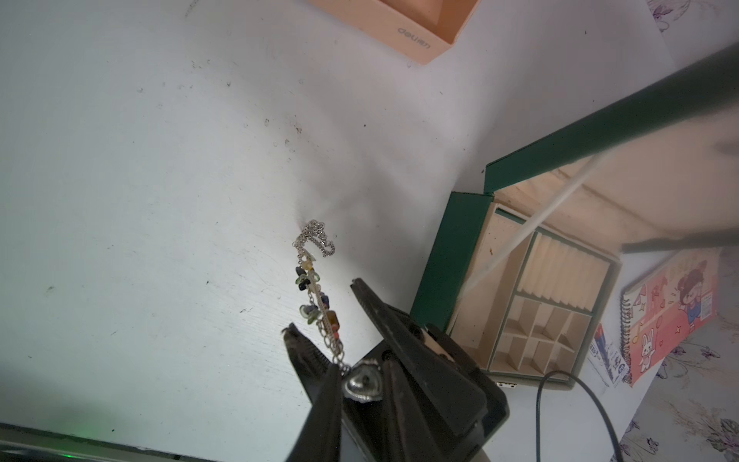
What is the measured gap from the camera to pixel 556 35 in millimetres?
307

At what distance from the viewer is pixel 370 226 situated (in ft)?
0.887

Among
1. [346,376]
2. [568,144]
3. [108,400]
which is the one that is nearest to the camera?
[346,376]

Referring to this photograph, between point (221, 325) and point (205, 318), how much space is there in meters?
0.014

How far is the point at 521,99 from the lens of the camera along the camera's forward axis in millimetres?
304

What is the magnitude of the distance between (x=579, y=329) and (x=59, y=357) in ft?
1.720

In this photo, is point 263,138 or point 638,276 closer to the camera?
point 263,138

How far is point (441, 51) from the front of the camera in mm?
226

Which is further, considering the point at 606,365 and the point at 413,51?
the point at 606,365

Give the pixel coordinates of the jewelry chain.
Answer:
[316, 296]

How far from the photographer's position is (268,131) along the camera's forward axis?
8.85 inches

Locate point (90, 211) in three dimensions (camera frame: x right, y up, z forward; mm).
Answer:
(-207, 11, 195)

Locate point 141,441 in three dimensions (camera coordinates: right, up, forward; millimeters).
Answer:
(-202, -181, 234)

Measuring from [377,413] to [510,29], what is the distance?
365 mm

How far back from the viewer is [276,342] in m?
0.259

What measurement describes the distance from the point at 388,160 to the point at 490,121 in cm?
13.2

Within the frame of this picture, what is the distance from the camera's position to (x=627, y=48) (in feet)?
1.144

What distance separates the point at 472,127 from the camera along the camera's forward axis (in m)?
0.290
